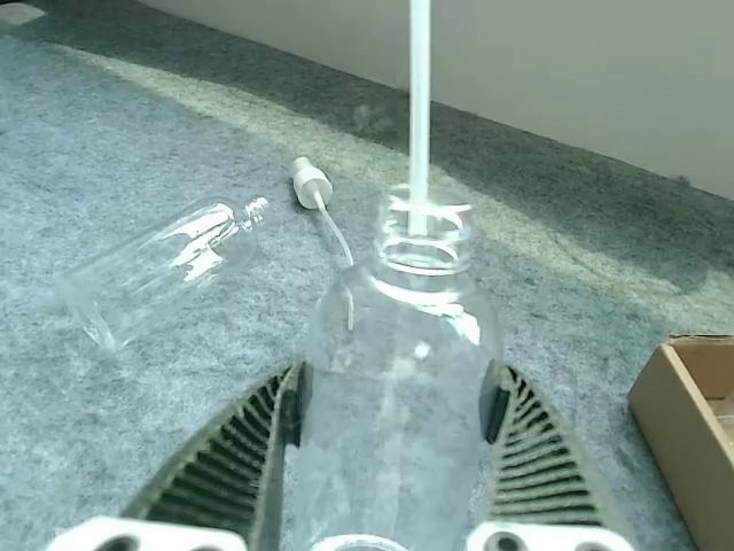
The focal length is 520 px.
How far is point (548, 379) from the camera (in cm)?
25.3
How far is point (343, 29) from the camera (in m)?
0.49
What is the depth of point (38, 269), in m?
0.28
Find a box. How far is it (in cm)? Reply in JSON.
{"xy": [688, 425], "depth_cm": 20.2}
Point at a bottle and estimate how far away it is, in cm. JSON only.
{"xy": [396, 369], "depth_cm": 11.1}
